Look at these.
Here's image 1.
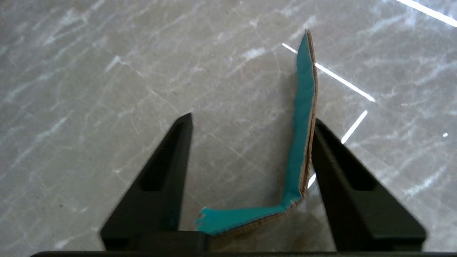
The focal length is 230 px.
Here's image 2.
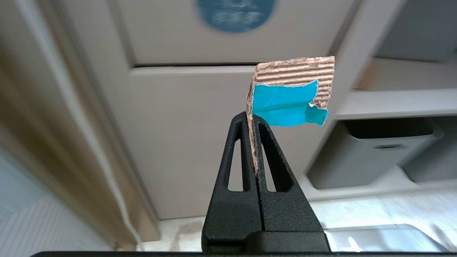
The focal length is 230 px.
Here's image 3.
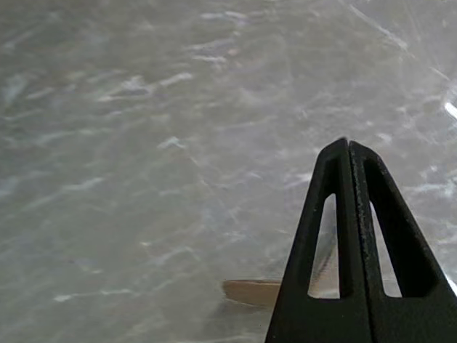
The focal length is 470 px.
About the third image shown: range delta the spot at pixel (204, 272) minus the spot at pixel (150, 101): -85 millimeters
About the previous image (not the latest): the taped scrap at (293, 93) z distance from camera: 142 millimeters
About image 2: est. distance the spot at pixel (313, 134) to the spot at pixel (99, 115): 383 millimeters
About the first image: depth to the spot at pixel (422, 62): 129 millimeters
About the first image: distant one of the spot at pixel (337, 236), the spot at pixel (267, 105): the spot at pixel (267, 105)
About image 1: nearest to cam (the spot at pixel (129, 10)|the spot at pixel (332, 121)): the spot at pixel (332, 121)
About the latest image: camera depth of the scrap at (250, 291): 227 millimeters
